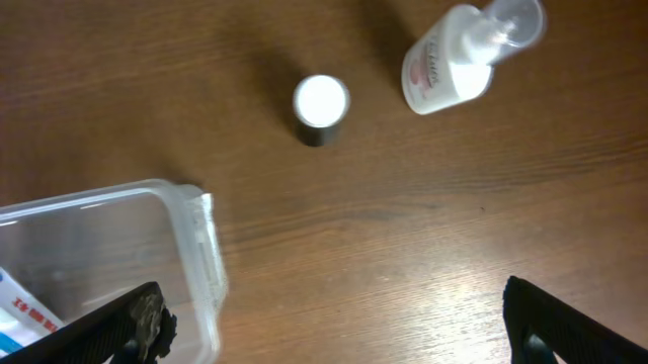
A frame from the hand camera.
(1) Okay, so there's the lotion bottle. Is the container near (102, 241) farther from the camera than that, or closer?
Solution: farther
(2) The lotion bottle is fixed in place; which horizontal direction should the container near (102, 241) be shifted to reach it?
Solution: right
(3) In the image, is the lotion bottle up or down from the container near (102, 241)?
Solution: up
